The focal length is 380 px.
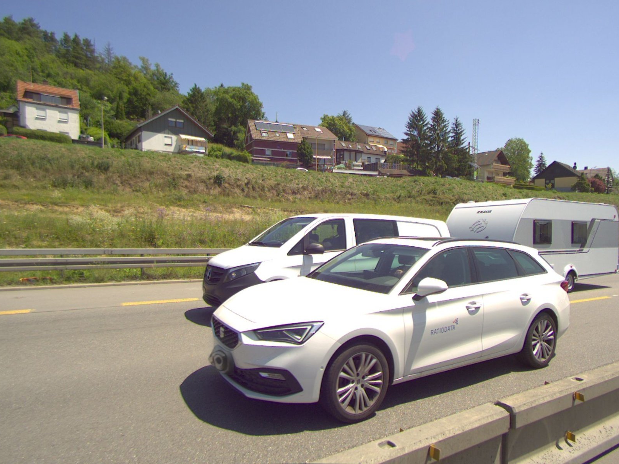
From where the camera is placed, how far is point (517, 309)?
410 centimetres

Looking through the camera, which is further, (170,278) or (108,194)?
(108,194)

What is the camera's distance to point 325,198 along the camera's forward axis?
155 ft

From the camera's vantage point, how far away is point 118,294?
858 cm

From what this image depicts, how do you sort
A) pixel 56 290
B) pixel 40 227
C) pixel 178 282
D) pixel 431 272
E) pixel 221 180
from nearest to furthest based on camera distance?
pixel 431 272
pixel 56 290
pixel 178 282
pixel 40 227
pixel 221 180

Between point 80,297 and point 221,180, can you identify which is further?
point 221,180

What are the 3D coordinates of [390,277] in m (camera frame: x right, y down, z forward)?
(0.91, 0.50, 4.27)

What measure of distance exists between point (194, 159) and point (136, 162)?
6960 millimetres

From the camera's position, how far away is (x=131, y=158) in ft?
121

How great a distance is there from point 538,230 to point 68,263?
12.5 metres

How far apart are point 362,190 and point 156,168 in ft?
84.3

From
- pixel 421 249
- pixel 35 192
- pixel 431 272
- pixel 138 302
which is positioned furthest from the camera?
pixel 35 192

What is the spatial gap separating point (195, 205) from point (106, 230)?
1988 cm

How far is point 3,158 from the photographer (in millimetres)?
30413

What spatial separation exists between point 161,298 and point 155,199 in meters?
28.5

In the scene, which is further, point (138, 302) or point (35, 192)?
point (35, 192)

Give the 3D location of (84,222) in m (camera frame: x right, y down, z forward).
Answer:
(-9.23, -0.37, 15.76)

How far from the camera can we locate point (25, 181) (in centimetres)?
3028

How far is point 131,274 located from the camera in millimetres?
11425

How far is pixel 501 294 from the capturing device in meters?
4.02

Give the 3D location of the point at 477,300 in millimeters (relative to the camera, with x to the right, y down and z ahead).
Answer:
(1682, 658, 3792)

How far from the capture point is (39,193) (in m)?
28.0

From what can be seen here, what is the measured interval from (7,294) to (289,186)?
3877 centimetres
